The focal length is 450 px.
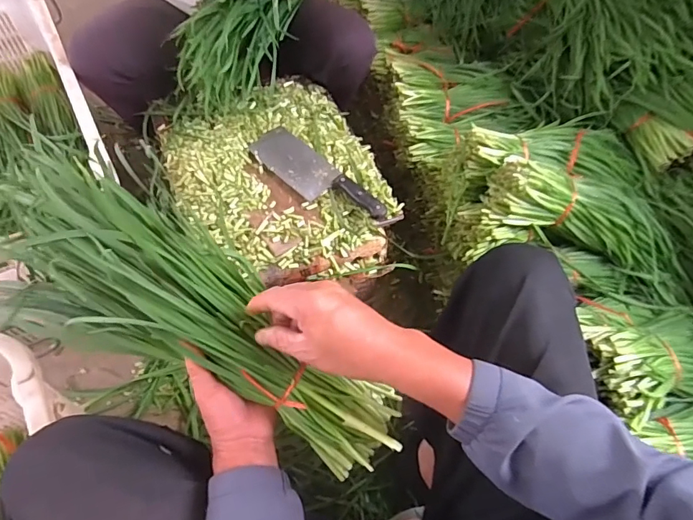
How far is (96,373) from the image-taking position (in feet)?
2.95

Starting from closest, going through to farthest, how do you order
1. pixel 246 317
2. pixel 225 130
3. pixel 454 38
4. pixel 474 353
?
1. pixel 246 317
2. pixel 474 353
3. pixel 225 130
4. pixel 454 38

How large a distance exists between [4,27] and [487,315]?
118.2cm

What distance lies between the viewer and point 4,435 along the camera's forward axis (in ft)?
2.37

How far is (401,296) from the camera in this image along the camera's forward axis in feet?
3.36

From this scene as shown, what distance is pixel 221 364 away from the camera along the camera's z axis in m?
0.45

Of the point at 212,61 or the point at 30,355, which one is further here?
the point at 212,61

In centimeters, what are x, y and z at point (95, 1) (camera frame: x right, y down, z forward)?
(-83.2, -85.5, 144.3)

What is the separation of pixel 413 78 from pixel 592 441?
883 mm

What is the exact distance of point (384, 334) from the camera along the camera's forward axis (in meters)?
0.40

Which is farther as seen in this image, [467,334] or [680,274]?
[680,274]

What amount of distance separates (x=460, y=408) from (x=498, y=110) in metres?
0.85

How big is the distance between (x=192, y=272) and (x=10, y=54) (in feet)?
3.15

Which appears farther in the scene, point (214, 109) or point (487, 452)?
point (214, 109)

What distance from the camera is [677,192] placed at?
0.91m

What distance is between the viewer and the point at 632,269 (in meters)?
0.83

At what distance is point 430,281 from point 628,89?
21.41 inches

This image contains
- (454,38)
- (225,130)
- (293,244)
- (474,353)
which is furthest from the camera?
(454,38)

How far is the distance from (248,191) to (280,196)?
5.8 centimetres

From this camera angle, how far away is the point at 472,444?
38.3 cm

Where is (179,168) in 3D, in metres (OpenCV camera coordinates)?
(-0.300, -0.164, 0.787)

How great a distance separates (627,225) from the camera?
2.624 ft

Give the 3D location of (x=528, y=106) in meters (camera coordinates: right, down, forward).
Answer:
(0.408, -0.345, 1.053)
